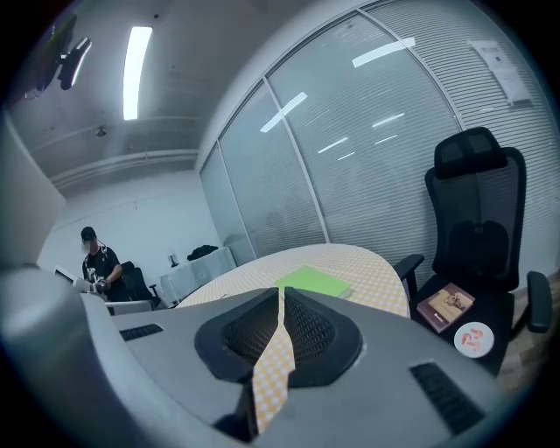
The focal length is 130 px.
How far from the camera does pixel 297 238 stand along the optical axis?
1218mm

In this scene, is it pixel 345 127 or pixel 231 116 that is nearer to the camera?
pixel 345 127

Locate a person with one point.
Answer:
(94, 262)

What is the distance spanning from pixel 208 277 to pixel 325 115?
8.273 ft

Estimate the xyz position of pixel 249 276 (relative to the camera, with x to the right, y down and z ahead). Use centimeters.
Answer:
(-17.3, 30.2, 71.3)

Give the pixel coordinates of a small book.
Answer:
[451,304]

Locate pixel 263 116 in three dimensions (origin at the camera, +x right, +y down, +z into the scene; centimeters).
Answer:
(-16.1, -103.5, 108.2)

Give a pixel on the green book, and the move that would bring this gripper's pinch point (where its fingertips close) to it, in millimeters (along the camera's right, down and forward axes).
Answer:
(314, 283), offset (115, 137, 285)

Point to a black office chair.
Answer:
(477,219)

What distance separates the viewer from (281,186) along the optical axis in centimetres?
118.5

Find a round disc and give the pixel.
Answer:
(472,339)

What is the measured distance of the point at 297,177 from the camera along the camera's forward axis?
104.8cm

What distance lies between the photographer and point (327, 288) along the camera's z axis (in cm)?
34.3

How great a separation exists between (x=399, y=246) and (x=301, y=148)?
39.30 inches

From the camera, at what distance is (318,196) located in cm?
98.2

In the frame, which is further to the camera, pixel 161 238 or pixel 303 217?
pixel 161 238

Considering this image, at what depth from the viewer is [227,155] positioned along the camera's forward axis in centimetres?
160.9

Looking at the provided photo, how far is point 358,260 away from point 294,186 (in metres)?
0.793

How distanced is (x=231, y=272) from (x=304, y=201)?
2.567 feet

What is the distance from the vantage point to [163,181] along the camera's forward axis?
2.048m

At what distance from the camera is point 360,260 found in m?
0.466

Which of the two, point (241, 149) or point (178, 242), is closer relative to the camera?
point (241, 149)
